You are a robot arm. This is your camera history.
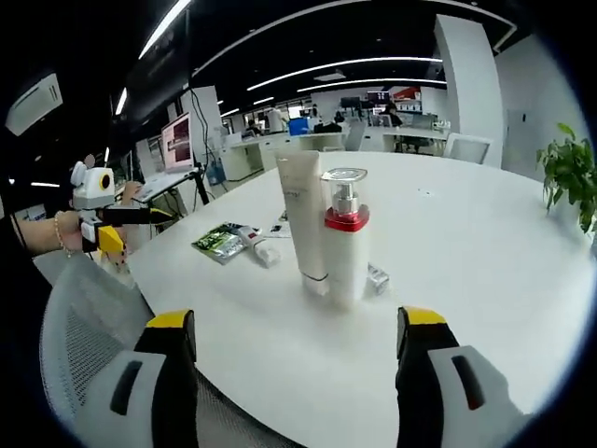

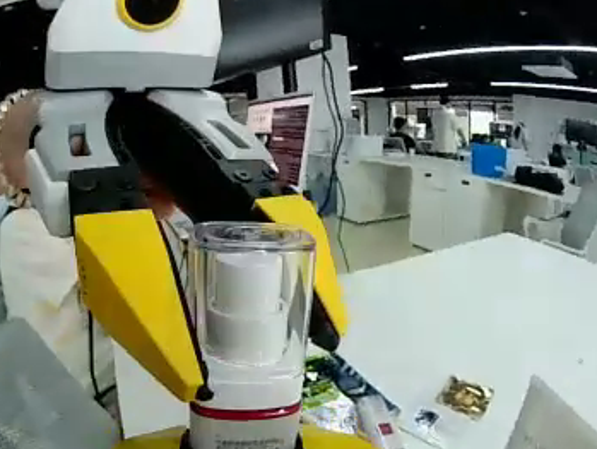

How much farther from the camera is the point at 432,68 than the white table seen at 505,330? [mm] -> 4905 millimetres
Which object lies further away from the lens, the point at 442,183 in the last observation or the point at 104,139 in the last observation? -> The point at 442,183 in the last observation
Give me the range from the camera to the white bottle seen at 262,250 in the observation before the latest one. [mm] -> 338 millimetres
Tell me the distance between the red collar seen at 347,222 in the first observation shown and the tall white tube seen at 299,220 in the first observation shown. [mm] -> 60 millimetres
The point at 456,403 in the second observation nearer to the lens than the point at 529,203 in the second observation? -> Yes
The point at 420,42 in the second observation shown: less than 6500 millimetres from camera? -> Yes
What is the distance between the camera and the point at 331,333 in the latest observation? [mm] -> 92 millimetres
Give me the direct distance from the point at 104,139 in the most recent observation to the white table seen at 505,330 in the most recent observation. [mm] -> 617 millimetres
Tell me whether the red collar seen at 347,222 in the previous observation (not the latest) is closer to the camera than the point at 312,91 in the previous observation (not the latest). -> Yes
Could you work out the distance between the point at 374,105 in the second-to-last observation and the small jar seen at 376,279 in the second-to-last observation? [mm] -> 5481 millimetres
